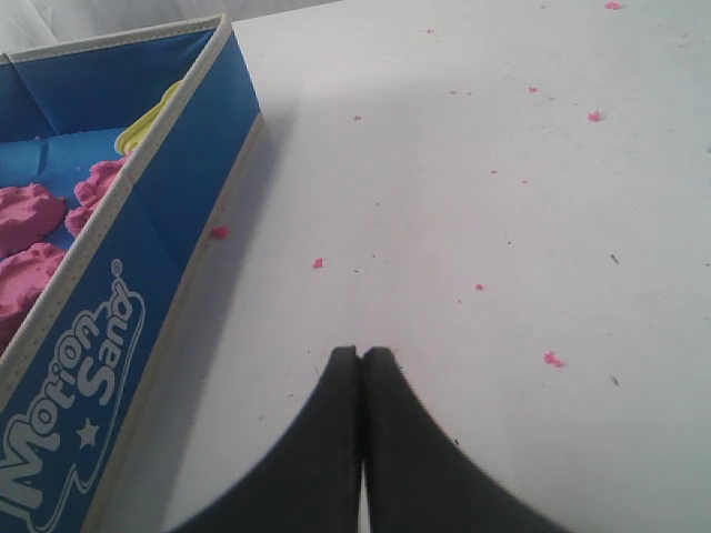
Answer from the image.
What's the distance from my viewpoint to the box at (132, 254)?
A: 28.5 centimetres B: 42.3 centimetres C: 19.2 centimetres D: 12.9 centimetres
A
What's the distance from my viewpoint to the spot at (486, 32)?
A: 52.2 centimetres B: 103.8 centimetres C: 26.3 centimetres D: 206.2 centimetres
A
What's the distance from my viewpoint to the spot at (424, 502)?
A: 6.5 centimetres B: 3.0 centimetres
A
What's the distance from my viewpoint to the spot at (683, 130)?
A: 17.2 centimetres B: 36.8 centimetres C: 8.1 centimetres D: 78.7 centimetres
B
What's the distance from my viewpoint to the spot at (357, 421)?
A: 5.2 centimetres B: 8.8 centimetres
B
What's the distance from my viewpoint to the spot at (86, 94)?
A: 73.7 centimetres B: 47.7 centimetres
B
